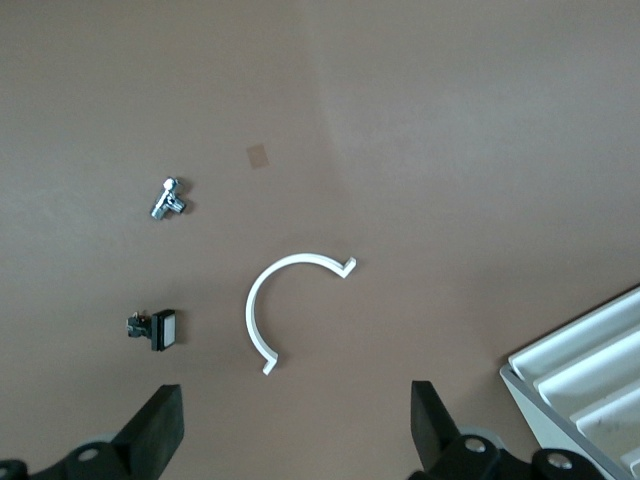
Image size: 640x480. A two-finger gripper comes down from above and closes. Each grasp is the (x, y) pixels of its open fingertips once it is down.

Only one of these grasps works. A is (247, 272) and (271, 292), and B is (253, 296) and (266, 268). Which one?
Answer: A

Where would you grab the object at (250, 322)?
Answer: [[253, 271], [270, 284]]

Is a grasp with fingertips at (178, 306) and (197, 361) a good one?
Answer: No

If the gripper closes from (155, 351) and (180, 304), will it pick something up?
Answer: Yes

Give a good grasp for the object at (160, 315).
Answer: [[163, 354], [171, 301]]

